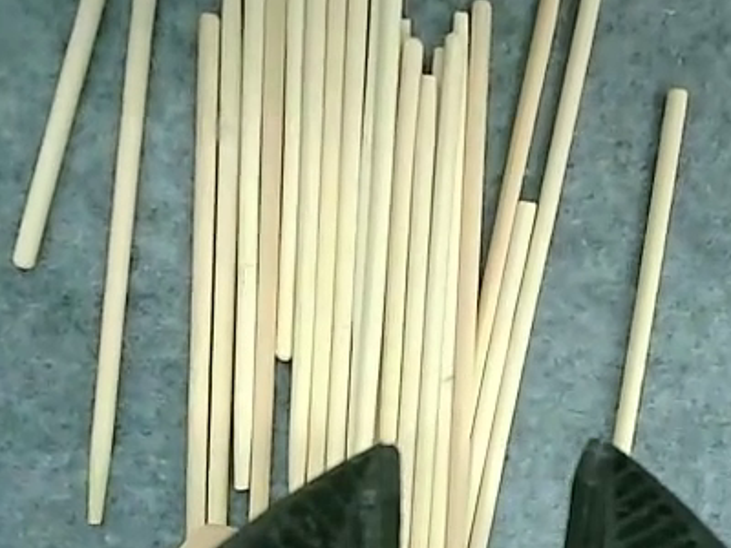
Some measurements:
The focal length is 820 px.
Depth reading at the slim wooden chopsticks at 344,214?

Approx. 0.238 meters

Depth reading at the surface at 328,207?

Approx. 0.238 meters

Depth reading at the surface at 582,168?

Approx. 0.238 meters

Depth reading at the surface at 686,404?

Approx. 0.241 meters

